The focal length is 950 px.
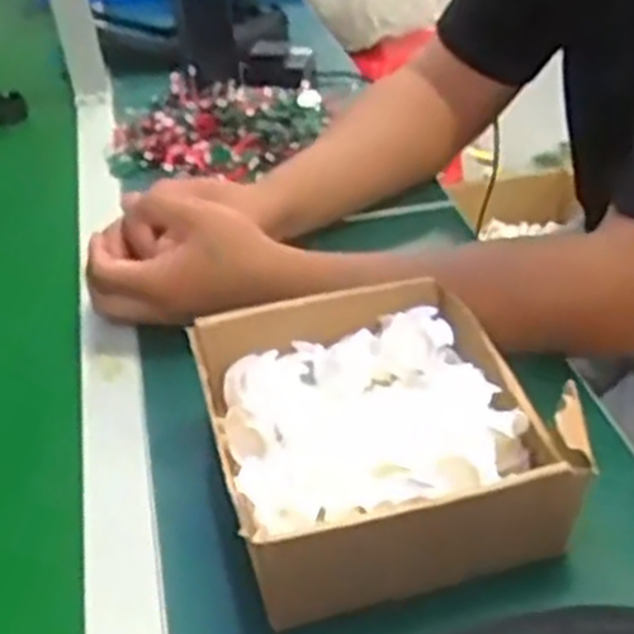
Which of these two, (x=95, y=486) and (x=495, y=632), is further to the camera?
(x=95, y=486)

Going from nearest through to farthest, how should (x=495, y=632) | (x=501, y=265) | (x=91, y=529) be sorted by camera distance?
(x=495, y=632)
(x=91, y=529)
(x=501, y=265)

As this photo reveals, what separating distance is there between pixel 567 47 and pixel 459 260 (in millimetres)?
298

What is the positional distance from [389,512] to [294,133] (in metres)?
0.592

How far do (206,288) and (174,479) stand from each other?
164 millimetres

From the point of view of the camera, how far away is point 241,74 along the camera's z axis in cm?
113.5

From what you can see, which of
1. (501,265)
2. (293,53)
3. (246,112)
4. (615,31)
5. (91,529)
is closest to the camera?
(91,529)

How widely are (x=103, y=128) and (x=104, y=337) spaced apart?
1.403ft

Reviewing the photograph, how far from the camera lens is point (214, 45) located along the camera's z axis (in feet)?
3.607

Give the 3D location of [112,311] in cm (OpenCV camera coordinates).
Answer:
(-14.9, -0.2, 71.9)

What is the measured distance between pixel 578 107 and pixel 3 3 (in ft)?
3.580

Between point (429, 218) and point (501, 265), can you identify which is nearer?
point (501, 265)

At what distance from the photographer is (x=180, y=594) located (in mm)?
511

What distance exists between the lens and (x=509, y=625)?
0.443 metres

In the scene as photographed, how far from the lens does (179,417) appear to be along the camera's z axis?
2.096 feet

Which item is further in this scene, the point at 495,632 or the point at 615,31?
the point at 615,31

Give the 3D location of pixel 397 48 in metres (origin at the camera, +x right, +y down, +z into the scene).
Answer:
(0.172, -0.547, 2.048)

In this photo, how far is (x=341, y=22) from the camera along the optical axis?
1935 millimetres

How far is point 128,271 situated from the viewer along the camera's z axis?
0.700 meters

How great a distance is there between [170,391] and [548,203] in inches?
46.11

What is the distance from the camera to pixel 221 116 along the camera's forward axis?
0.974m

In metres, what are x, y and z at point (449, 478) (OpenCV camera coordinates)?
(0.067, 0.082, 0.471)

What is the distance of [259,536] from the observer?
0.447 meters
